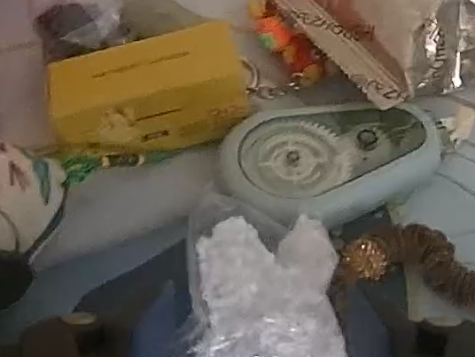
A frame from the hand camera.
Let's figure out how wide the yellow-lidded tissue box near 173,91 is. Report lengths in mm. ~40 mm
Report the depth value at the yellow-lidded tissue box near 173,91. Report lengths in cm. ~22.4 cm
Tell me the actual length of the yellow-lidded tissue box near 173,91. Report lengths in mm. ~68 mm
